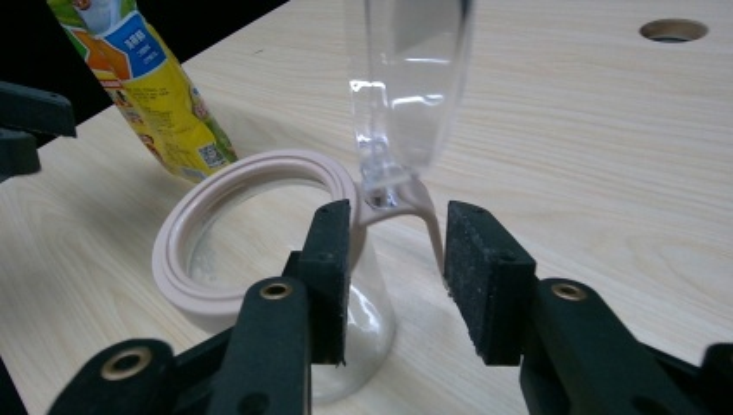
### how much further is point (605,75) than point (152,282) from the cam
Use millimetres. Tell me briefly.
The gap is 55 millimeters.

### How far back from the lens is point (225,180)? Use millimetres. Tell me briefly.
The camera is 160 millimeters from point (225,180).

### What's the distance from my viewpoint to point (277,140)? Use millimetres. Tell me briefly.
That's 343 millimeters.

### Say the depth of point (106,249). Use millimetres. Tell me briefly.
The camera is 289 millimeters from point (106,249).

